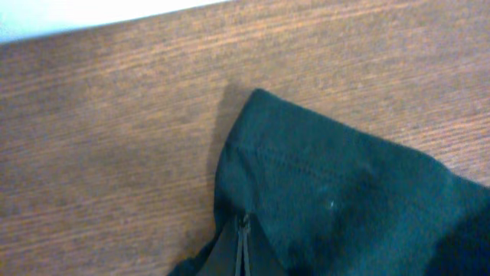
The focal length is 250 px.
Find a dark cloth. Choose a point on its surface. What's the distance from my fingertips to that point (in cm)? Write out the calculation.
Where the fingertips would meet: pixel (243, 226), depth ≈ 9.5 cm
Dark cloth: pixel (366, 211), depth ≈ 10.2 cm
Ahead = object depth - fingertip depth = 10.2 - 9.5 = 0.7 cm
Right of the fingertips ≈ 5.1 cm
Down from the fingertips ≈ -0.4 cm
Total distance = √(ahead² + right² + down²) = √(0.7² + 5.1² + (-0.4)²) = 5.2 cm
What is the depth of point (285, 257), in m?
0.100
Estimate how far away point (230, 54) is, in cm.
12.1
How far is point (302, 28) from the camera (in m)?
0.124
